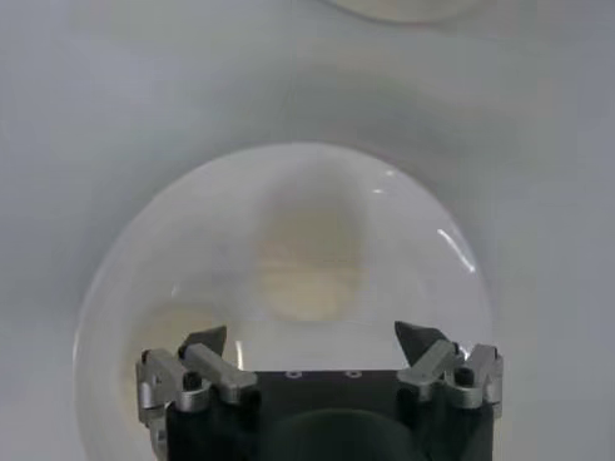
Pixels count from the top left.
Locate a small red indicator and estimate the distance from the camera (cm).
not in frame

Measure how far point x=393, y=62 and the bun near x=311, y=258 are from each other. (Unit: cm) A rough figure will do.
17 centimeters

